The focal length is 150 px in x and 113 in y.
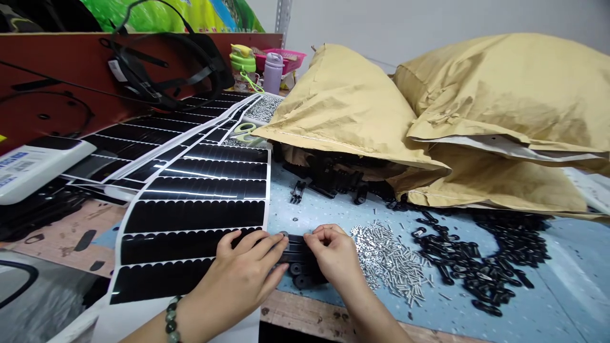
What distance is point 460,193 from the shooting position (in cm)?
41.2

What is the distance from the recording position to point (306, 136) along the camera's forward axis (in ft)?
0.955

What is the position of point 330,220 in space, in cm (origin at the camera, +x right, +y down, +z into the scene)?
(6.5, 14.3, 33.1)

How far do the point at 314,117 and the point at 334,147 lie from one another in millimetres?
96

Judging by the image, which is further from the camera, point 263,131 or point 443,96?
point 443,96

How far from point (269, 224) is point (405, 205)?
36.3cm

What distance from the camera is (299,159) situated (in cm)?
41.2

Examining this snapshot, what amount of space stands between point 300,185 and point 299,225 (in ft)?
0.379

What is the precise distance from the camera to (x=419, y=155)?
1.002 feet

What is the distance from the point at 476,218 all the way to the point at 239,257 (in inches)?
26.06

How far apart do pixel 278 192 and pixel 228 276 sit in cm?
20.2

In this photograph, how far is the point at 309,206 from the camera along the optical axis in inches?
13.48

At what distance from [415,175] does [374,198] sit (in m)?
0.120

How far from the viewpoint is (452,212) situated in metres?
0.433

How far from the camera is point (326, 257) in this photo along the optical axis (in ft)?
0.678

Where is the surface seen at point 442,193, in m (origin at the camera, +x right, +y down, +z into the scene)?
(0.392, 0.079, 0.415)

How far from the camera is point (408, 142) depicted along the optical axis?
0.329 m

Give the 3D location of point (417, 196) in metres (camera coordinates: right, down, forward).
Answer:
(0.299, 0.085, 0.385)

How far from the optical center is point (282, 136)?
0.928ft
